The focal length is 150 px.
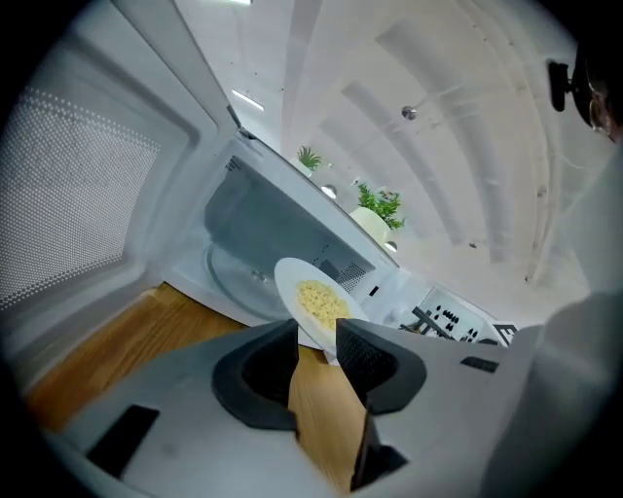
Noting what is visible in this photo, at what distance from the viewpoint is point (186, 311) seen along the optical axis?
17.0 centimetres

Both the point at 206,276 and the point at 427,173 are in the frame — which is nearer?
the point at 206,276

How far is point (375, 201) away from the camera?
34.8cm

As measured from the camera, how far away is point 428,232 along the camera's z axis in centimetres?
415.4

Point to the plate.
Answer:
(290,279)

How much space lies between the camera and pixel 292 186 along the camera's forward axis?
0.173 meters

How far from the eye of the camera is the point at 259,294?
26.5 cm

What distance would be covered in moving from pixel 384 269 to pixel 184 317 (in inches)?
13.13

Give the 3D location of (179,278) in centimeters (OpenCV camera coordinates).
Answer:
(-19.9, 4.5, 17.3)

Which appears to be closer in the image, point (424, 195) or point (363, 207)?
point (363, 207)

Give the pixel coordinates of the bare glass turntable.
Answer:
[235,277]

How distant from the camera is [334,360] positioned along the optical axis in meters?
0.254

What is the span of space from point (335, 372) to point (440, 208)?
4.594 metres

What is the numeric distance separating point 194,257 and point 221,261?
0.057 meters

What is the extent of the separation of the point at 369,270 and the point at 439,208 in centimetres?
449.4

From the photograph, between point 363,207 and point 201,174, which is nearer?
point 201,174

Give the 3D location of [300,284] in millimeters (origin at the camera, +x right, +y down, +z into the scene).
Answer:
(-13, 36, 143)

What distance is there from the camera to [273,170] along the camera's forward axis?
16.2 cm

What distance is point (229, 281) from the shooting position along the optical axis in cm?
22.8
